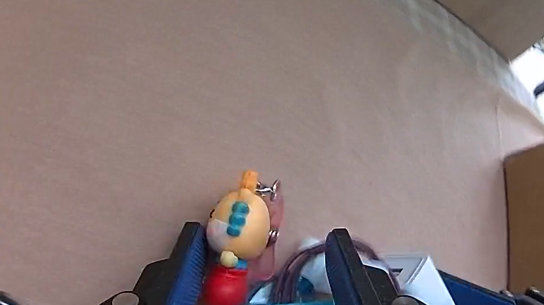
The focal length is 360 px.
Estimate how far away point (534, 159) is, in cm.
22.7
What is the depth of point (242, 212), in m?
0.108
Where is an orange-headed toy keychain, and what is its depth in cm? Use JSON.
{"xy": [244, 220], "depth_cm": 10.7}
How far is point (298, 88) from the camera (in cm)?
16.7
